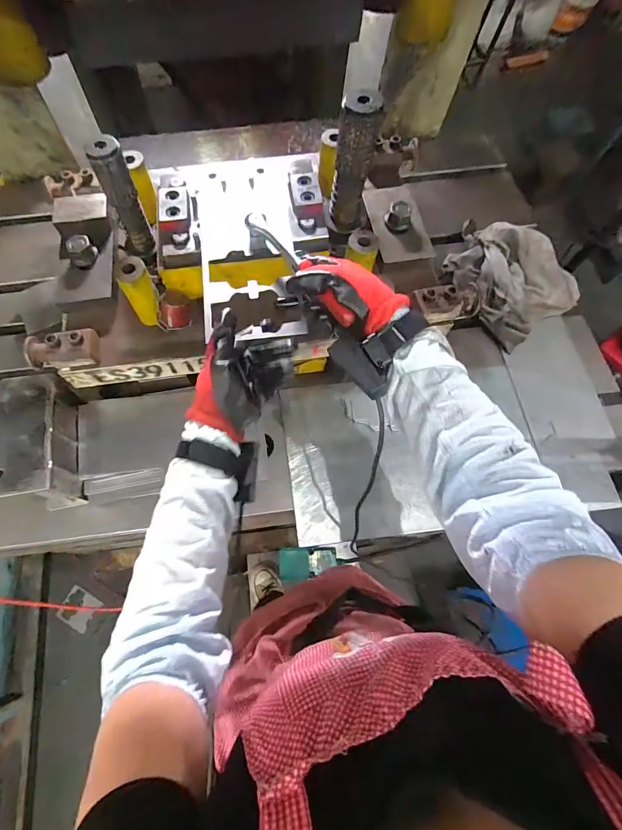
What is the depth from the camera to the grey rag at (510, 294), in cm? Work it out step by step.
Edges: (468, 221), (538, 322)
True size across the line of sight ≈ 22.6 cm
Apparent size = sqrt((538 - 468)^2 + (322 - 221)^2) = 123 px
Focal length ≈ 370 px
Distance = focal length * true size / apparent size = 370 * 22.6 / 123 = 68.0 cm
